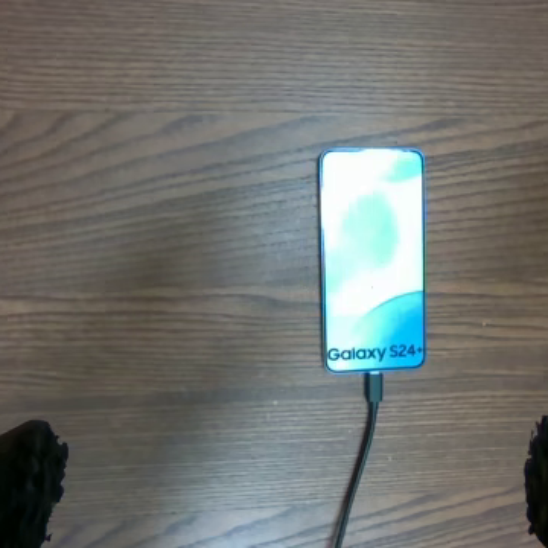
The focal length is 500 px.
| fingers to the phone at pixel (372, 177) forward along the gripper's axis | 270mm |
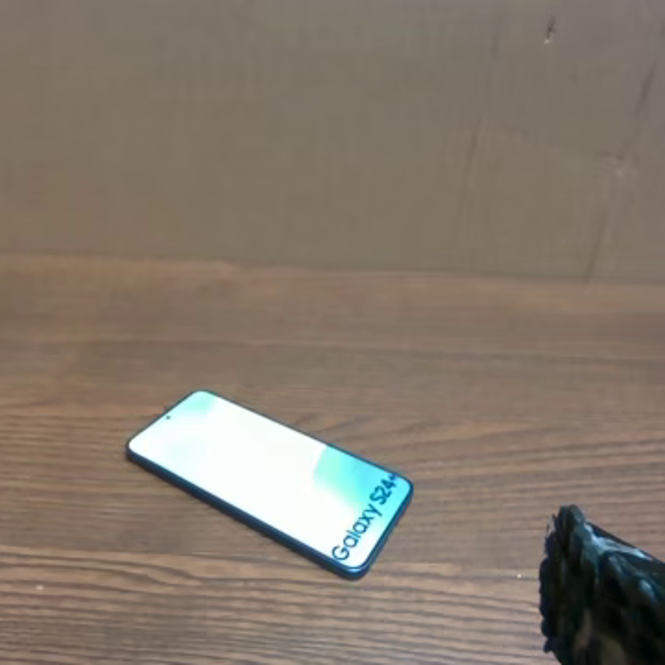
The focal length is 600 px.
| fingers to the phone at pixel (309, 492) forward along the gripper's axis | 187mm |
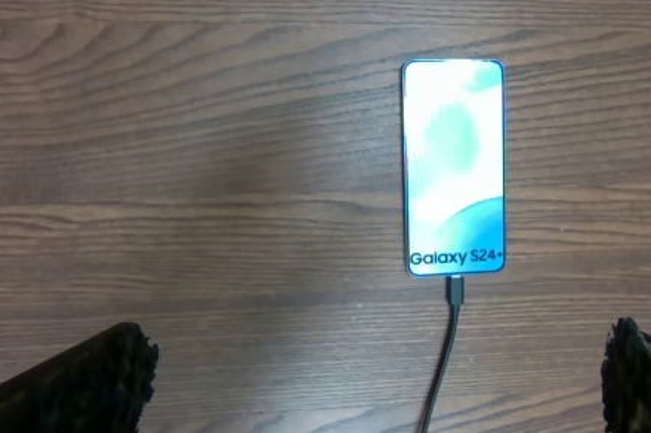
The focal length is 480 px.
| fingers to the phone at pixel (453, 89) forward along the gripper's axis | 269mm |
